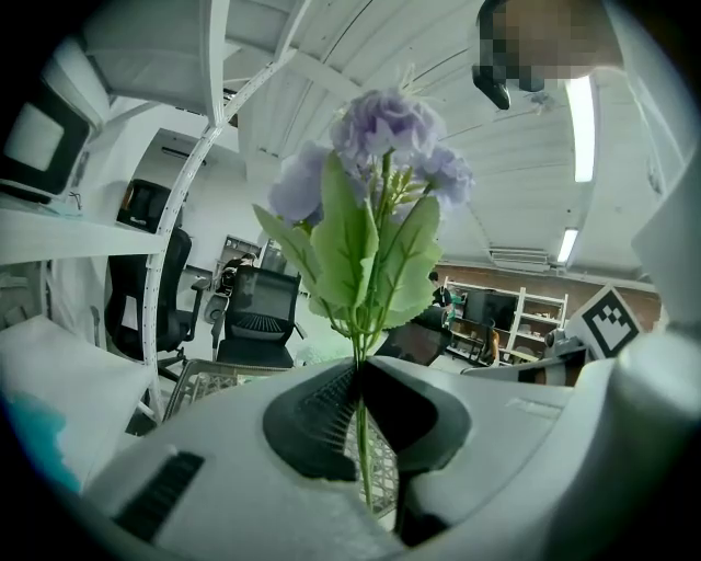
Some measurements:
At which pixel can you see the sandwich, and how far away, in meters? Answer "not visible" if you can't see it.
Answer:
not visible
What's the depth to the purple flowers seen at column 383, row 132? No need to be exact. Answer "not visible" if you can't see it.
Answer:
0.08m.
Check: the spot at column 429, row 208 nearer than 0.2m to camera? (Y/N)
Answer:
Y.
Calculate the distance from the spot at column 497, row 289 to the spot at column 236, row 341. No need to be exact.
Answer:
5.05m.
